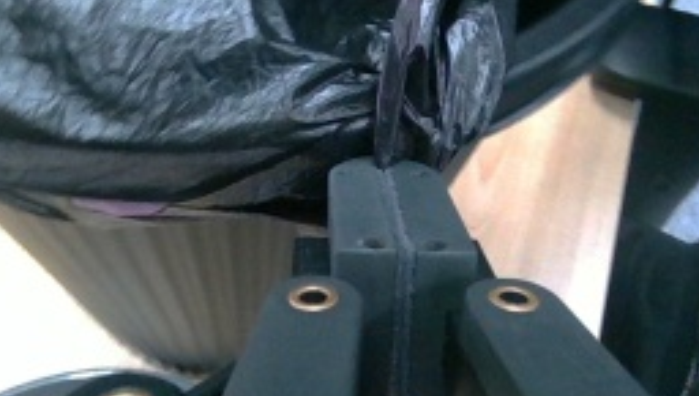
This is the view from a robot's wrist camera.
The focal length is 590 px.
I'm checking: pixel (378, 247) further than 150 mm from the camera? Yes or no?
no
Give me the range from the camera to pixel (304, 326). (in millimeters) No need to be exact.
~73 mm
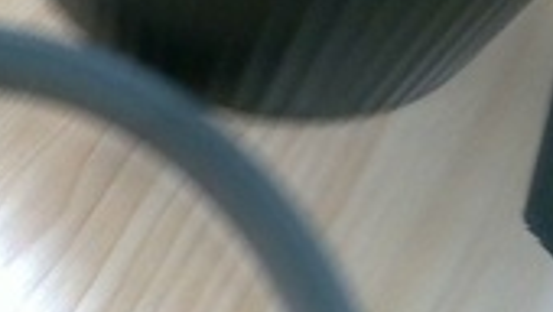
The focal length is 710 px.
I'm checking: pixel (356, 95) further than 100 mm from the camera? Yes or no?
yes
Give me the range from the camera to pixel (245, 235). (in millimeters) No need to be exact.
~221 mm
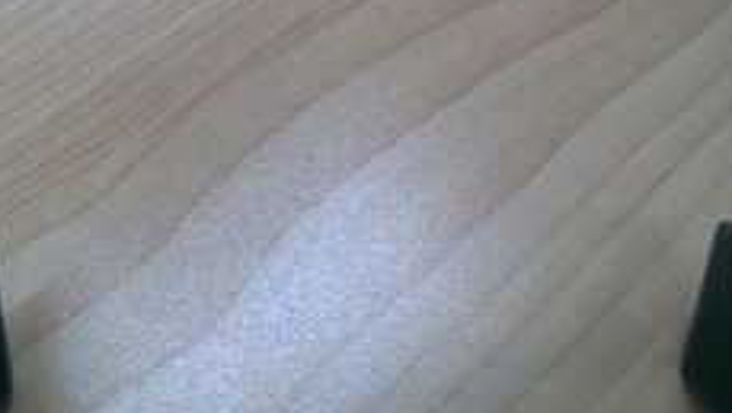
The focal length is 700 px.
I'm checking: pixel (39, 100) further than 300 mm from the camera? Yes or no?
no
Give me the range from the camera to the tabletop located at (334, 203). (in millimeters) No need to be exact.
~107 mm
